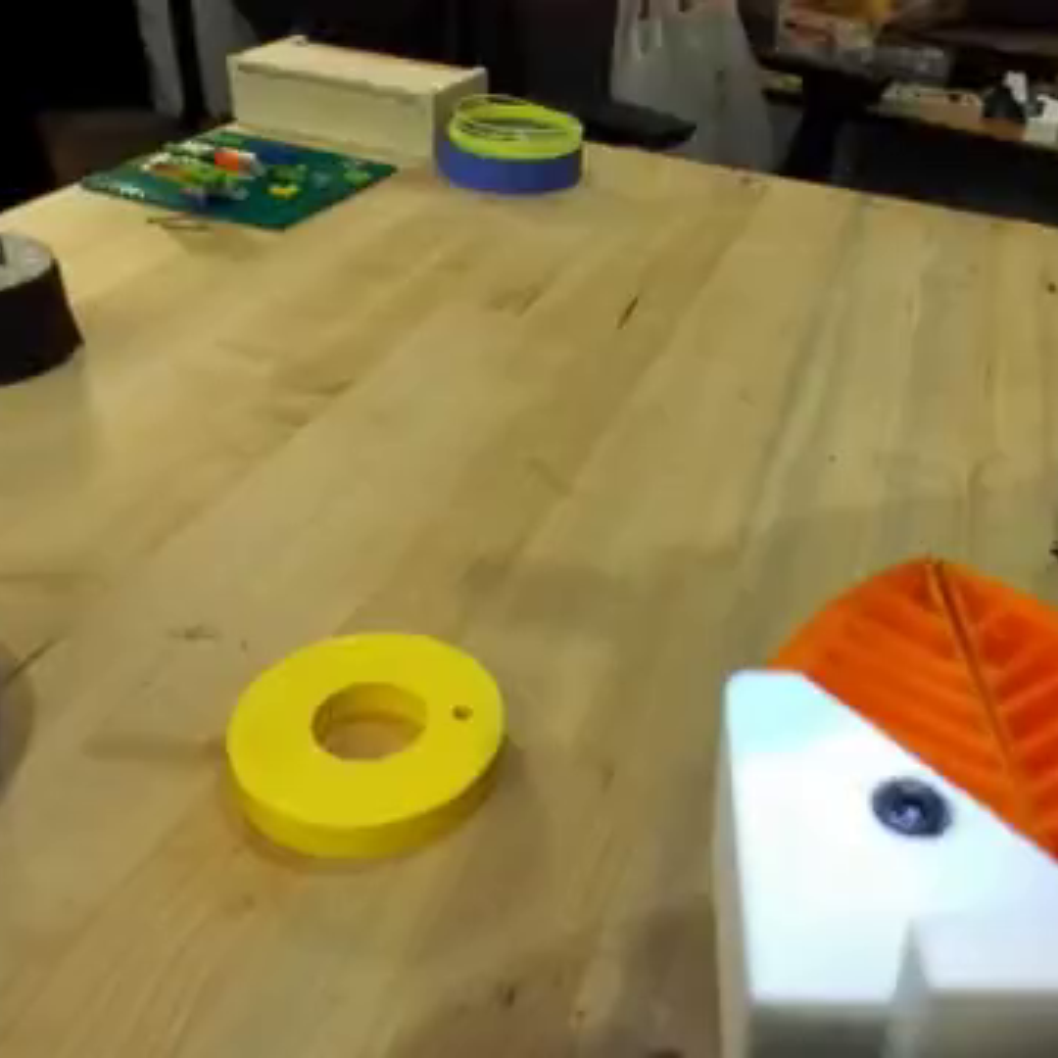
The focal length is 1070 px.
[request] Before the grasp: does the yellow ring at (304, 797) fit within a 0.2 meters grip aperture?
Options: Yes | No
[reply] Yes
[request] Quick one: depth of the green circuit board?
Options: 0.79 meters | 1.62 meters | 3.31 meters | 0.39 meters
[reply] 0.79 meters
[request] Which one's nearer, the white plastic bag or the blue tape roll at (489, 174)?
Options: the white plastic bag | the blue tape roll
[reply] the blue tape roll
